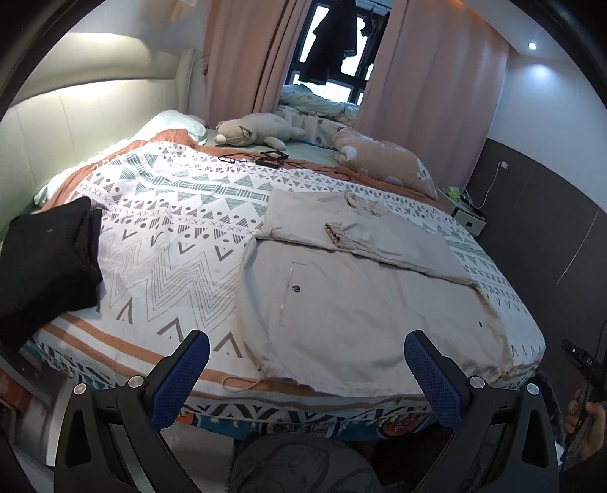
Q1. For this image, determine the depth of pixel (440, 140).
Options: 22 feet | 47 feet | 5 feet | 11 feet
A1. 5 feet

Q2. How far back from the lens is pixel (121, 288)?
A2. 1 foot

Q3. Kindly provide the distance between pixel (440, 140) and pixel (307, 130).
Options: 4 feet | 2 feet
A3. 4 feet

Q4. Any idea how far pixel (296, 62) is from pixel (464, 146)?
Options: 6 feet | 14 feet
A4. 6 feet

